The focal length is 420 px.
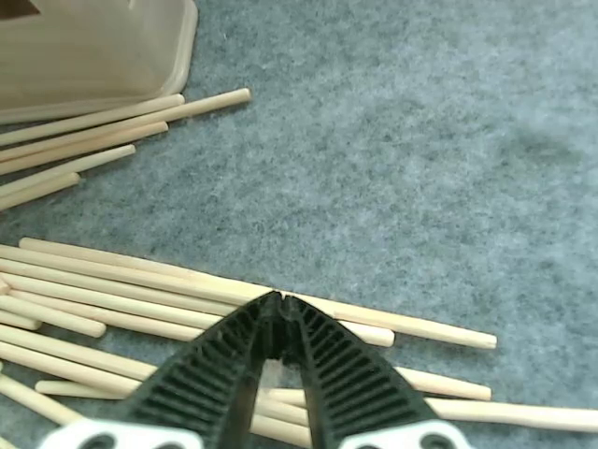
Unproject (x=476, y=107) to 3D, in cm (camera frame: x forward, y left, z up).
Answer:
(17.0, -6.7, 4.7)

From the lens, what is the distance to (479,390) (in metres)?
0.131

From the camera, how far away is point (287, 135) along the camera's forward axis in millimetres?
182

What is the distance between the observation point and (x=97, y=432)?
0.223 ft

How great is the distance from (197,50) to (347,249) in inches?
5.15

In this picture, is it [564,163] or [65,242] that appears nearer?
[564,163]

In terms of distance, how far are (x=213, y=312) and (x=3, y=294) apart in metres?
0.094

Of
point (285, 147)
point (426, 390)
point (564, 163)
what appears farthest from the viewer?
point (285, 147)

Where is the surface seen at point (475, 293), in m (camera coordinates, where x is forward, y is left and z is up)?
(0.145, -0.057, -0.023)

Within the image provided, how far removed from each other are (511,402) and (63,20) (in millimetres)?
205

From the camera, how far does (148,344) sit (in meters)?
0.160

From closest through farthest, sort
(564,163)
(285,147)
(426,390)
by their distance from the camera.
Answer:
(426,390)
(564,163)
(285,147)

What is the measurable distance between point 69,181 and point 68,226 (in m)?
0.021

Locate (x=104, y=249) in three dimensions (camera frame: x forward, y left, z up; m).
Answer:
(0.179, 0.087, -0.010)

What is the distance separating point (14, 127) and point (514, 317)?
0.246m

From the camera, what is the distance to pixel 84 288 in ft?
0.558

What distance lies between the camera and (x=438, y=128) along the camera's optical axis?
17.0cm

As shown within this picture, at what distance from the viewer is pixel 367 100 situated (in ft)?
0.592

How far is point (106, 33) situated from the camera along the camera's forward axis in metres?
0.166

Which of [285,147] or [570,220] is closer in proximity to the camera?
[570,220]

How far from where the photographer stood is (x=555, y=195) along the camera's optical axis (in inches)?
5.96

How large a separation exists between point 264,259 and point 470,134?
94mm

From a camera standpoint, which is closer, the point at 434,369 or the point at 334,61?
the point at 434,369
